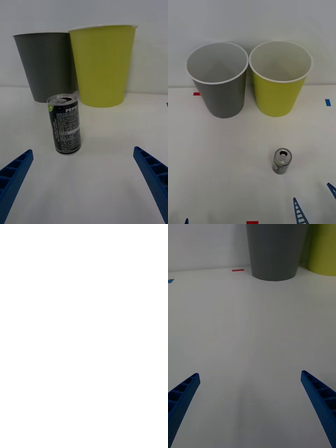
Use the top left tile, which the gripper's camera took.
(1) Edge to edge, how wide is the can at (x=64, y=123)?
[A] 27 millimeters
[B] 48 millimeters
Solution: B
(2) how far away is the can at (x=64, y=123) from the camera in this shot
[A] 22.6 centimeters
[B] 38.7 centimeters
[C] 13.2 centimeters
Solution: A
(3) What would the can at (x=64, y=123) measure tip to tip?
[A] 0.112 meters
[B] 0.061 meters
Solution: A
